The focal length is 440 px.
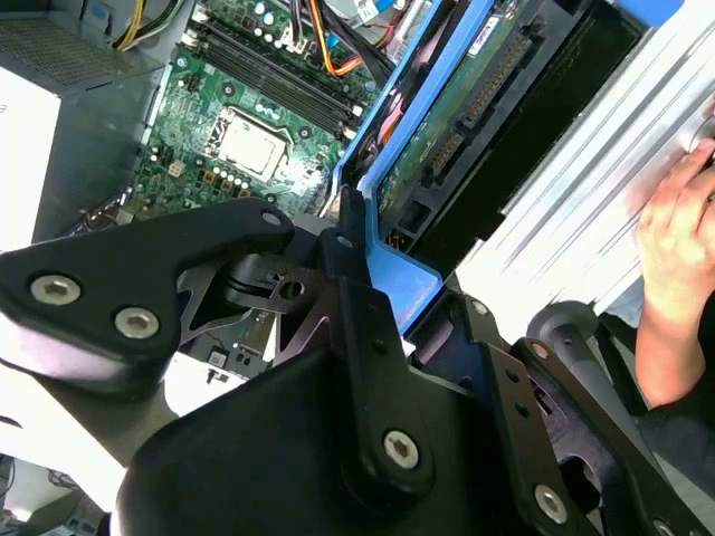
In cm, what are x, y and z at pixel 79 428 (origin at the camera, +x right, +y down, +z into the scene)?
(-3.8, 2.3, 6.1)

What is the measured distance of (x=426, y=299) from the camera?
0.129 meters

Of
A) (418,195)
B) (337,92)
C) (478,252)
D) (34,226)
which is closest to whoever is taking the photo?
(418,195)

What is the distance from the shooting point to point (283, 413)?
6.7 centimetres

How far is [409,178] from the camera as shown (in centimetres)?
13.4

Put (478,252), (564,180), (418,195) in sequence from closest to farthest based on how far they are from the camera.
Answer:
(418,195) → (564,180) → (478,252)

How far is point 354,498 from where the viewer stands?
6.1 centimetres

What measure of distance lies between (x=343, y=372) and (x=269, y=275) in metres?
0.038

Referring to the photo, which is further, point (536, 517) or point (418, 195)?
point (418, 195)

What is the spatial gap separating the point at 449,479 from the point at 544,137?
8.8cm

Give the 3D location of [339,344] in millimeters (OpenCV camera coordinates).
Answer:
(-3, 14, 80)

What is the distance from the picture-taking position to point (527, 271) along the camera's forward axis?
491 mm

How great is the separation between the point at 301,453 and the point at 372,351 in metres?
0.022

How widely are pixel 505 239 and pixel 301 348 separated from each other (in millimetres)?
414

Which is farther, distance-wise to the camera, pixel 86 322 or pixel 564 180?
pixel 564 180

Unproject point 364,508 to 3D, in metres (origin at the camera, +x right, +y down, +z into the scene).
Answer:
(0.001, 0.033, 0.060)

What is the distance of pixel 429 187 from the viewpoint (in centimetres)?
12.7

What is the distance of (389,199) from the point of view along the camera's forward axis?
0.143 m

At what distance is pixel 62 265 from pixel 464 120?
9.8 cm

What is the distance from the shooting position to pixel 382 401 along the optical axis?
0.070m

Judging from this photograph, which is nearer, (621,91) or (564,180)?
(621,91)

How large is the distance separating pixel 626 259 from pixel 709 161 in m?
0.124

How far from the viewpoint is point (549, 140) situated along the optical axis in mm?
115
